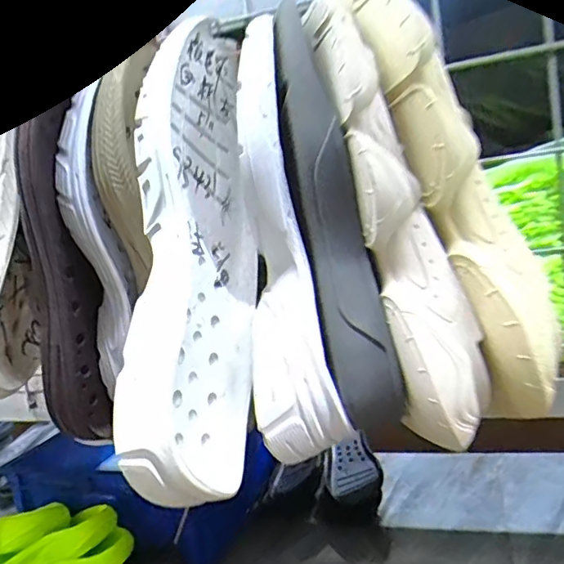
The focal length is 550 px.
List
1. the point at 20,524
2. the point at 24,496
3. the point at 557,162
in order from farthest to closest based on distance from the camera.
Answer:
the point at 24,496 → the point at 20,524 → the point at 557,162

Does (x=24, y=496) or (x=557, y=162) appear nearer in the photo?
(x=557, y=162)

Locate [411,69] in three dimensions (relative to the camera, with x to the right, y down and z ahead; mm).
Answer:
(72, -118, 306)

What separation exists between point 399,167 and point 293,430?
166 mm

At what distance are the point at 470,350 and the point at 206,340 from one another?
15.5 cm

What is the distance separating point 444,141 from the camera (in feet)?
1.000

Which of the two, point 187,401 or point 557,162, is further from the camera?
point 557,162

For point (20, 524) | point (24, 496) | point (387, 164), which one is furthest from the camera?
point (24, 496)

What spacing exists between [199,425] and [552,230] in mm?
261

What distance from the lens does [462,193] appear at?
0.325 metres

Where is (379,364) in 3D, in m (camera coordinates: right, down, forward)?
(0.058, 0.049, 0.327)

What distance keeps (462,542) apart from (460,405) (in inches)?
24.16

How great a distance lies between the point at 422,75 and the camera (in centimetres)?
30.7

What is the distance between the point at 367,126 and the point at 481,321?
0.130m

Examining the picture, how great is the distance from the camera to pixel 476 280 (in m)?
0.312

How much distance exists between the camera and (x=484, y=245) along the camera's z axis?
1.047 feet

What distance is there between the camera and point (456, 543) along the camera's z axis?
0.817 metres

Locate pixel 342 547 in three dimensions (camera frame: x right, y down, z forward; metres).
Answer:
(0.096, 0.423, 0.882)

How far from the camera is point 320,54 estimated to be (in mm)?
335

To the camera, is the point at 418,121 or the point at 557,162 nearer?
the point at 418,121

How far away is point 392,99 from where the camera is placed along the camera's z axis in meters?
0.323

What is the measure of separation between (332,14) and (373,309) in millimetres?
175

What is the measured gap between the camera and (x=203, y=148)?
368 millimetres
